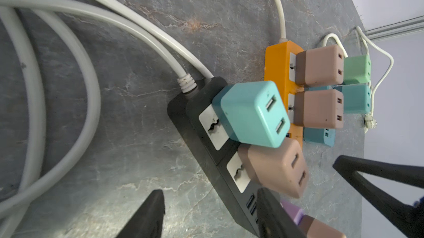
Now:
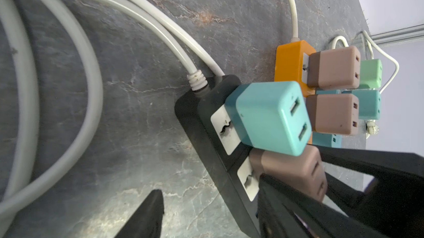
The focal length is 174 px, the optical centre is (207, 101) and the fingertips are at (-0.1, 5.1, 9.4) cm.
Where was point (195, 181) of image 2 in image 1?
[189, 176]
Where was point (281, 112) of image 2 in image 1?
[258, 109]
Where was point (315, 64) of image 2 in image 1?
[302, 63]
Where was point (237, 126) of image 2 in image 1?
[224, 123]
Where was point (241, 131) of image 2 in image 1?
[228, 127]
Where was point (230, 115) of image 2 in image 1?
[217, 114]
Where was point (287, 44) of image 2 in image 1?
[274, 45]
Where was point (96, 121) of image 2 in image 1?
[95, 124]
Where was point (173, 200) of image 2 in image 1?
[168, 194]
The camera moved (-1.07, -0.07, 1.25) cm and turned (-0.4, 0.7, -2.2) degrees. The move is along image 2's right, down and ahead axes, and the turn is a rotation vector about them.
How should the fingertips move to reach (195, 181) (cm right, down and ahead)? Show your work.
Same point in image 1: (189, 176)
Lens distortion: small
With the camera's turn undone = (189, 176) rotated by (0.4, -0.7, 2.2) degrees = (184, 174)
Disparity in x = 184 - 195 = -11 px
Pixels from centre = 184 - 207 = -23 px
Depth = (focal length × move right - pixels from centre × move ahead) / disparity = (174 × (-1.07) - (-23) × 1.25) / (-11) = (-186.18 - (-28.75)) / (-11) = -157.43 / (-11) = 14.3 cm
Right of the camera ≈ -1.0 cm
Down from the camera ≈ 6.2 cm
Offset = (right, down, depth) - fingertips = (-1.0, 6.2, 14.3) - (-0.1, 5.1, 9.4) = (-0.9, 1.1, 4.9) cm
Would closing now pinch that exact spot? no
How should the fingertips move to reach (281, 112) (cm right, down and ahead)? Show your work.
Same point in image 1: (258, 109)
Lens distortion: small
With the camera's turn undone = (258, 109) rotated by (0.4, -0.7, 2.2) degrees = (255, 110)
Disparity in x = 255 - 281 = -26 px
Pixels from centre = 255 - 207 = 48 px
Depth = (focal length × move right - pixels from centre × move ahead) / disparity = (174 × (-1.07) - 48 × 1.25) / (-26) = (-186.18 - 60) / (-26) = -246.18 / (-26) = 9.5 cm
Right of the camera = (x - centre x) × depth / focal length = (281 - 207) × 9.5 / 174 = 4.0 cm
Down from the camera = (y - centre y) × depth / focal length = (112 - 101) × 9.5 / 174 = 0.6 cm
Offset = (right, down, depth) - fingertips = (4.0, 0.6, 9.5) - (-0.1, 5.1, 9.4) = (4.1, -4.5, 0.1) cm
Would closing now pinch that exact spot? no
